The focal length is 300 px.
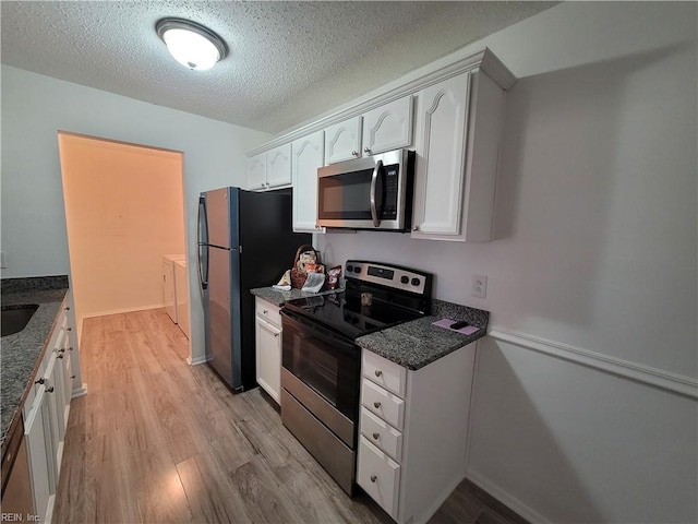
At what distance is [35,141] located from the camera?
2004 mm

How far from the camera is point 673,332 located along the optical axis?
108 cm

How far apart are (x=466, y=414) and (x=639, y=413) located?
72cm

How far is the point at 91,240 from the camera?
4090 mm

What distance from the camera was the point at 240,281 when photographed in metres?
2.30

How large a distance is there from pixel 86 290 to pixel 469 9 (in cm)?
529

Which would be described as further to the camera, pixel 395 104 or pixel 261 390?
pixel 261 390

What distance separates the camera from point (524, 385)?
1457mm

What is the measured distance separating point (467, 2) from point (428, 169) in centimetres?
73

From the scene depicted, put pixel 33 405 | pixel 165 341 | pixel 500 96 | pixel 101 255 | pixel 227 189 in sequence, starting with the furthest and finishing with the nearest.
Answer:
pixel 101 255
pixel 165 341
pixel 227 189
pixel 500 96
pixel 33 405

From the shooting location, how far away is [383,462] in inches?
52.6

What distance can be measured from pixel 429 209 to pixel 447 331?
627 millimetres

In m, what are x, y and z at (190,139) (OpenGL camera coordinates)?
(-1.43, 1.11, -2.66)

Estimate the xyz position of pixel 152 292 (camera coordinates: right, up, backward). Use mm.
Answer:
(-3093, -471, -4641)

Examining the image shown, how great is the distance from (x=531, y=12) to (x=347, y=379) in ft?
6.29

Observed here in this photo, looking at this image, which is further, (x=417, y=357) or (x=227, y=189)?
(x=227, y=189)

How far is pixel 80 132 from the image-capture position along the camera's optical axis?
216 cm

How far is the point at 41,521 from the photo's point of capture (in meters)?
1.15

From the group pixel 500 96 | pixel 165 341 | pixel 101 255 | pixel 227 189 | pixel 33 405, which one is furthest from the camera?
pixel 101 255

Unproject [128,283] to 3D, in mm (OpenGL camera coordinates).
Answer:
(-3312, -319, -4430)

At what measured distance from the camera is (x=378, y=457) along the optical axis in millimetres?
1355

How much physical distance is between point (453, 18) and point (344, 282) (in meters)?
1.73

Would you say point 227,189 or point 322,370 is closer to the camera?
point 322,370
